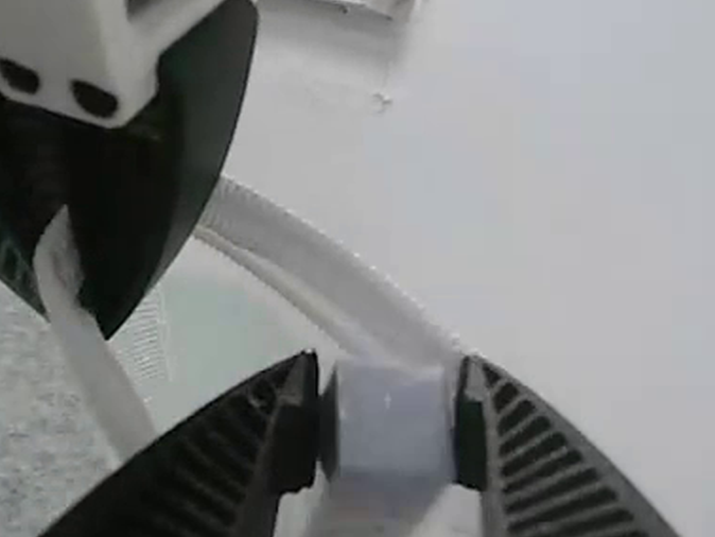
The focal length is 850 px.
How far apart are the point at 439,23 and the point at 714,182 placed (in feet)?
0.637

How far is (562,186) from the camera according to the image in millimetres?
430

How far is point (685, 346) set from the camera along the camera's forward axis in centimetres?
38.4

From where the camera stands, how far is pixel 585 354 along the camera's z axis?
417 mm

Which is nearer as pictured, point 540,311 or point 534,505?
point 534,505

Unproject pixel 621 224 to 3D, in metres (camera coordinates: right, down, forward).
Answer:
(0.127, -0.021, 0.407)

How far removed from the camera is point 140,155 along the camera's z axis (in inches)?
4.41

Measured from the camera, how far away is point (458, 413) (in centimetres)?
11.8

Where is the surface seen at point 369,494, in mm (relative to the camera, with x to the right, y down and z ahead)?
(2, 32, 125)

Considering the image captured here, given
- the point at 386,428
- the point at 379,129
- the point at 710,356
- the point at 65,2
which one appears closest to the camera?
the point at 65,2

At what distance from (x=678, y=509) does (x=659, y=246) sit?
0.385 feet

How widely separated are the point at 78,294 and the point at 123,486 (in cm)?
4.6

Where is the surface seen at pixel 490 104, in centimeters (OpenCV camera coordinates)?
(7.4, -9.1, 46.5)

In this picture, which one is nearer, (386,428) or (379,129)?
(386,428)

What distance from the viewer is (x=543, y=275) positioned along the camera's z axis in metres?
0.434

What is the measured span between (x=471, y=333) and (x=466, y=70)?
14.9 centimetres

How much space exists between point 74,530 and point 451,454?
51 mm

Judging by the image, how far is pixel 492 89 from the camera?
465 mm

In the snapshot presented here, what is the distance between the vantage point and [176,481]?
0.318 feet

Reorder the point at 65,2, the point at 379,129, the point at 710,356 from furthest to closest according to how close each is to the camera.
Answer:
the point at 379,129, the point at 710,356, the point at 65,2

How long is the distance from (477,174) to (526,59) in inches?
2.68

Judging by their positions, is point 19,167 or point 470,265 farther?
point 470,265

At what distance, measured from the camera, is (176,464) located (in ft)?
0.327
